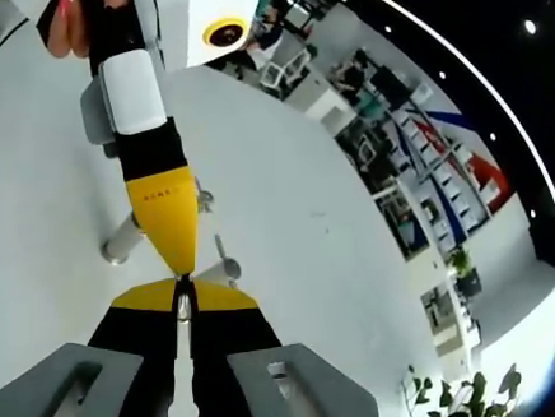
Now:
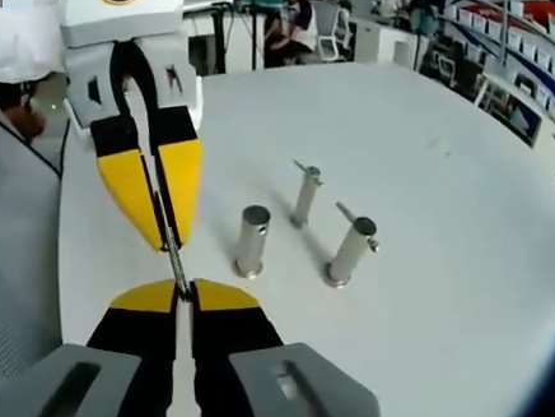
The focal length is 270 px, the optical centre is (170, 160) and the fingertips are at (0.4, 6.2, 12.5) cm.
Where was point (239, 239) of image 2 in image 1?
[118, 228]
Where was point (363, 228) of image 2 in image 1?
[229, 270]
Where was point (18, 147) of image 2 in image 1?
out of view
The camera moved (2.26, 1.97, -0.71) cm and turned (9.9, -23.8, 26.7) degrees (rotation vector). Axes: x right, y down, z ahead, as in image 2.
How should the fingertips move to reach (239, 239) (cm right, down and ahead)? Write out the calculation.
Match in image 1: (118, 228)
Lens distortion: too large to triangulate
Depth by eye ≈ 18.4 cm
Right of the camera ≈ 4.9 cm
Down from the camera ≈ 5.6 cm
Offset = (right, down, depth) − fingertips = (4.9, 5.6, 18.4) − (0.4, 6.2, 12.5) = (4.5, -0.6, 5.9) cm
Between the fingers? no
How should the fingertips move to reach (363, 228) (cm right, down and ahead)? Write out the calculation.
Match in image 1: (229, 270)
Lens distortion: too large to triangulate
Depth by eye ≈ 14.3 cm
Right of the camera ≈ 12.9 cm
Down from the camera ≈ 4.5 cm
Offset = (right, down, depth) − fingertips = (12.9, 4.5, 14.3) − (0.4, 6.2, 12.5) = (12.5, -1.7, 1.8) cm
Between the fingers? no
